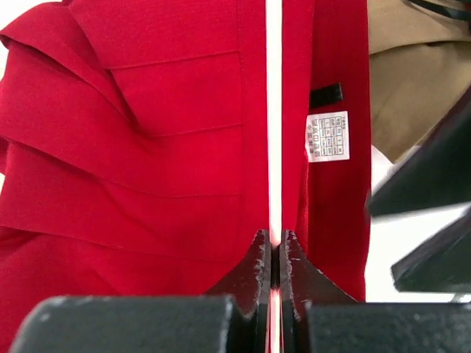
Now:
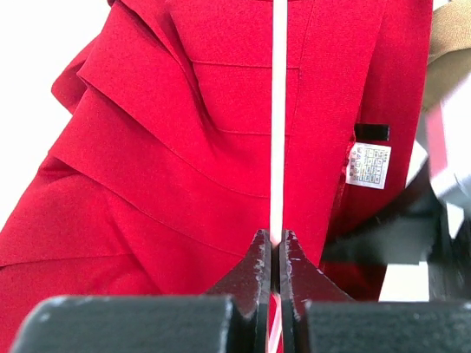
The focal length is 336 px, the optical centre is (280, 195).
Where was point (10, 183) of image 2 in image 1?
out of view
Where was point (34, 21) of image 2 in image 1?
out of view
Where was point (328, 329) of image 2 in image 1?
on the gripper
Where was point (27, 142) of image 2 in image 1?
out of view
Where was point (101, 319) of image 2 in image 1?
on the gripper
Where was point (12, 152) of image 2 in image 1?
out of view
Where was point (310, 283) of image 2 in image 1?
on the gripper
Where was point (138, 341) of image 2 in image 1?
on the gripper
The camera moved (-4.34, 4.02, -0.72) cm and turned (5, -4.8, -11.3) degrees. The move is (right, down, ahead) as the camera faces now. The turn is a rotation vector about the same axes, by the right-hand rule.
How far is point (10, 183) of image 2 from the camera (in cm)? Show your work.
In image 1: out of view, so can't triangulate
Depth by eye: about 24.3 cm
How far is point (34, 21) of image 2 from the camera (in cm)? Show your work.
In image 1: out of view, so can't triangulate
Depth by eye: about 28.2 cm
